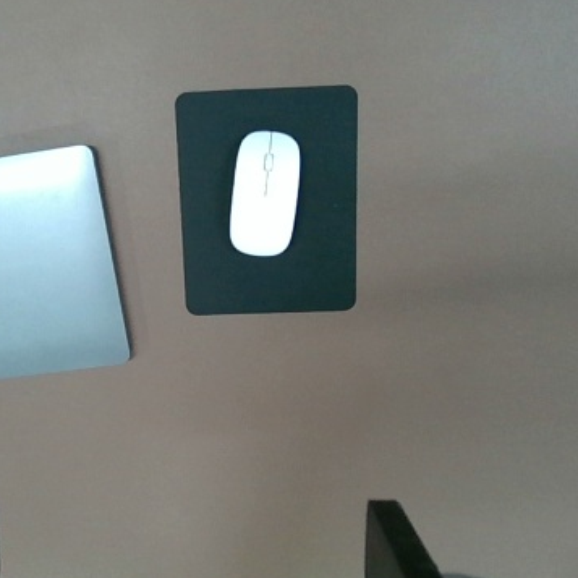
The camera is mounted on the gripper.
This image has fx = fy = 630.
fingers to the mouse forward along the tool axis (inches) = 15.9
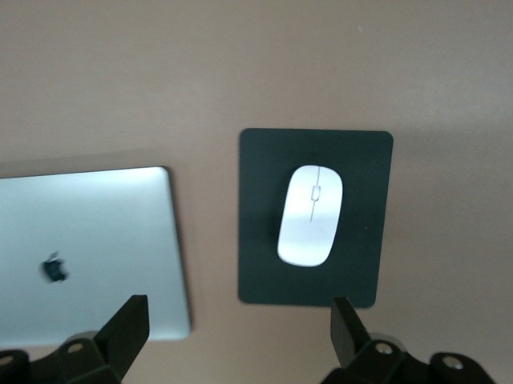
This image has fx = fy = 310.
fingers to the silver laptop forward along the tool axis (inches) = 7.5
